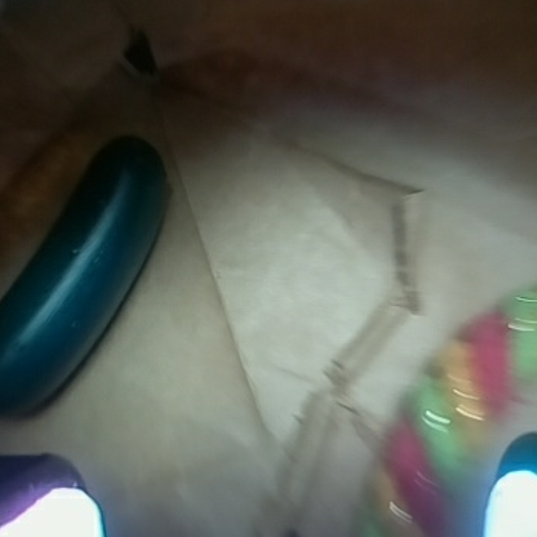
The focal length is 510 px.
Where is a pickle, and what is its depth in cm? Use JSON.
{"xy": [63, 279], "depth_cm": 11.6}
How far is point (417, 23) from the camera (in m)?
0.117
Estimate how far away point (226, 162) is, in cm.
13.4
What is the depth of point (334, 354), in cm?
12.1
